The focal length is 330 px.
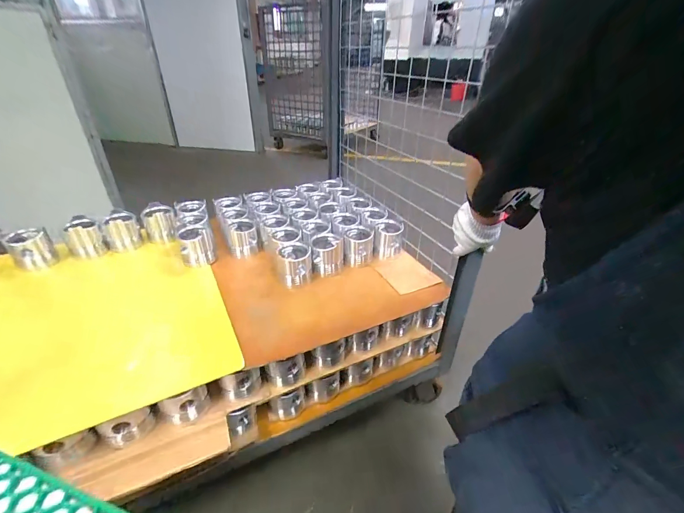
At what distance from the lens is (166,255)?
880mm

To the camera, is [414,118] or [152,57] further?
[152,57]

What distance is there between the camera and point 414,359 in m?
0.855

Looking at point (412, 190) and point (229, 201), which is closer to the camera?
point (412, 190)

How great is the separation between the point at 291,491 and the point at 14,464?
0.673m

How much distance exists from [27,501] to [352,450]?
28.73 inches

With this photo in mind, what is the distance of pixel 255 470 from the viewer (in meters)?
0.726

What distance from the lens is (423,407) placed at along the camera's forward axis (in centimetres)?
88.7

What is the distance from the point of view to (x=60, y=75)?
126.7 cm

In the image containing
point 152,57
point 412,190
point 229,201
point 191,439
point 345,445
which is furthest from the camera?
point 152,57

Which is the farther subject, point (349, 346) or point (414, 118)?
point (414, 118)

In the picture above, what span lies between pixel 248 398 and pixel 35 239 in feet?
2.128

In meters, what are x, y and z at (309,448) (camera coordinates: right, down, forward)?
(-0.078, 0.457, 0.777)

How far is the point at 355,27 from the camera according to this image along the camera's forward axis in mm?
878

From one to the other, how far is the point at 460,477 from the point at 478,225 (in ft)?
1.283

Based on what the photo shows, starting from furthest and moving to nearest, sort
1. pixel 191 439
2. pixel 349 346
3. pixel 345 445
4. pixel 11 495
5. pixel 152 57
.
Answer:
pixel 152 57 → pixel 345 445 → pixel 349 346 → pixel 191 439 → pixel 11 495

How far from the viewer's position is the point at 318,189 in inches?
43.89

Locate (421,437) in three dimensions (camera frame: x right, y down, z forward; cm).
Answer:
(19.6, 45.0, 81.3)

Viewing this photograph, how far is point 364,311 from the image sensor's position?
2.315ft

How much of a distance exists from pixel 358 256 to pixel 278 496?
0.567m

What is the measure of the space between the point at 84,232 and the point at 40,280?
0.501ft

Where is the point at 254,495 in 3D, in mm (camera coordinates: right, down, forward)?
(-185, 508, 695)

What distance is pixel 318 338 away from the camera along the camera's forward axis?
640 millimetres
